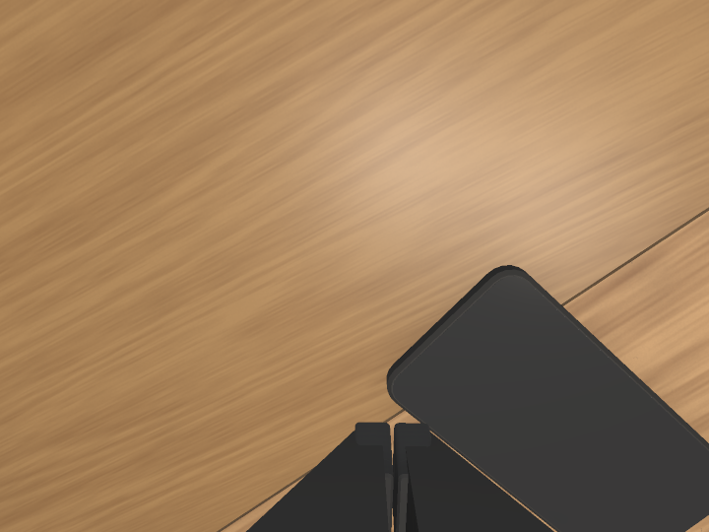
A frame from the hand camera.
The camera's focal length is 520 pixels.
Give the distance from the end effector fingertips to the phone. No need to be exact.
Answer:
0.11m
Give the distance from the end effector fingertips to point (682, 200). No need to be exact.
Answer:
0.14m
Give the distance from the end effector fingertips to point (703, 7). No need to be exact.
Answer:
0.17m
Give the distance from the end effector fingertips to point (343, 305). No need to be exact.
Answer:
0.09m
